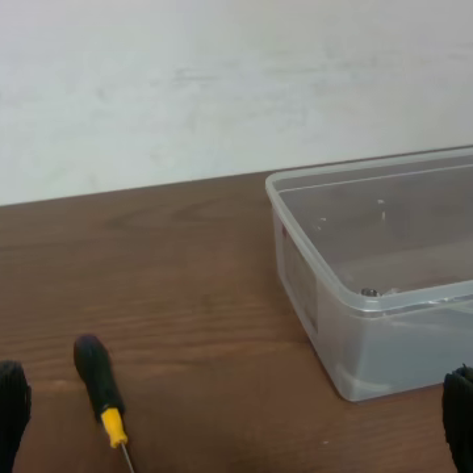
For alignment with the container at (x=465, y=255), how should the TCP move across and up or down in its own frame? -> Move 0.227 metres right and 0.129 metres down.
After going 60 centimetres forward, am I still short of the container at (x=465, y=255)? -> no
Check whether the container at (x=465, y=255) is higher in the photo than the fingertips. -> Yes.
